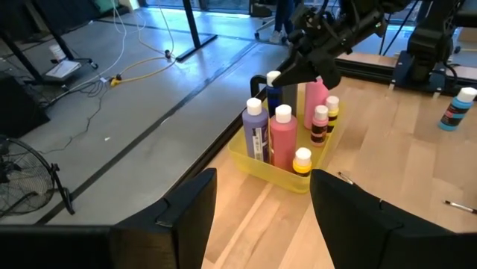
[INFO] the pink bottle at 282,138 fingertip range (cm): 32.8
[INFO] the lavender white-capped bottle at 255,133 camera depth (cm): 45.9
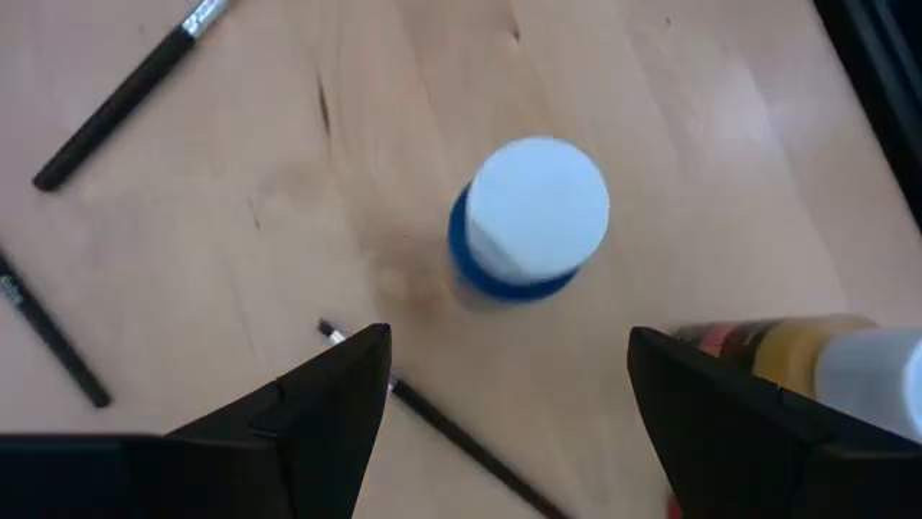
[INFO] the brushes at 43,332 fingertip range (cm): 17.2
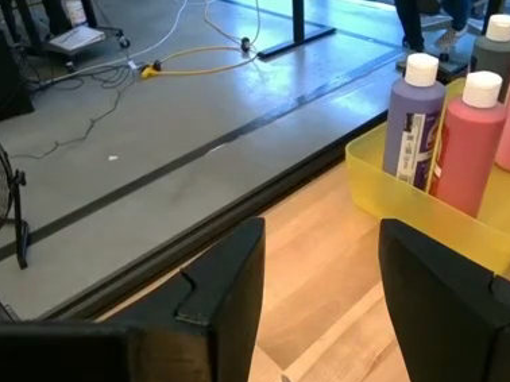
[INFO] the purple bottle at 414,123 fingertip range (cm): 31.8
